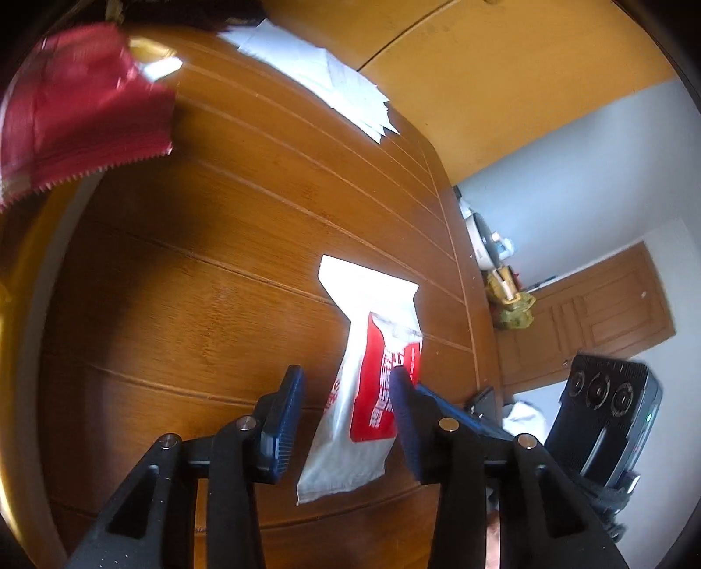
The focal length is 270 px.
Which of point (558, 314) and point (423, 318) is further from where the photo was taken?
point (558, 314)

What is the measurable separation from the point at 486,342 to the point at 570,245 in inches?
91.74

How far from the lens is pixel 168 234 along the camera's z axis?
0.358ft

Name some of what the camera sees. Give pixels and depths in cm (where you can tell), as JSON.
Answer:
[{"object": "red label", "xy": [368, 385], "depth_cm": 12.4}, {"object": "brown wooden table", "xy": [197, 219], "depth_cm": 12.3}, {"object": "red sachet", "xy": [83, 114]}]

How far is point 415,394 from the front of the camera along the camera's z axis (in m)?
0.10

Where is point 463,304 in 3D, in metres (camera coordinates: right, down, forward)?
(0.152, 0.003, 0.325)

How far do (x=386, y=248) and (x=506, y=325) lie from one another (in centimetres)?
189.8

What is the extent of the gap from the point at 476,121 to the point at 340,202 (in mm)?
577

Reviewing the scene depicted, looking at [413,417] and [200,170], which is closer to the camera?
[413,417]

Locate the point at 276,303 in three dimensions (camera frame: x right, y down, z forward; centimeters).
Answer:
(-3.7, 0.1, 14.2)

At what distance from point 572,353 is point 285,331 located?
9.408ft

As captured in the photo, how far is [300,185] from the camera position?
7.38 inches

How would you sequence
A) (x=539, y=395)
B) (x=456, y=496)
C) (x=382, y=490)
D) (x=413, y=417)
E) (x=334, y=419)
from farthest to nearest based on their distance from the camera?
(x=539, y=395), (x=382, y=490), (x=334, y=419), (x=413, y=417), (x=456, y=496)

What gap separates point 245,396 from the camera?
0.11m

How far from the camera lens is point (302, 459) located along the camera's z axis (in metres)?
0.12

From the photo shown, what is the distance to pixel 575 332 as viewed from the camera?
191.2cm

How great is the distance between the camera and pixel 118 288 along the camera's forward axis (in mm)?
85

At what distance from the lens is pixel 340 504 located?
121 millimetres
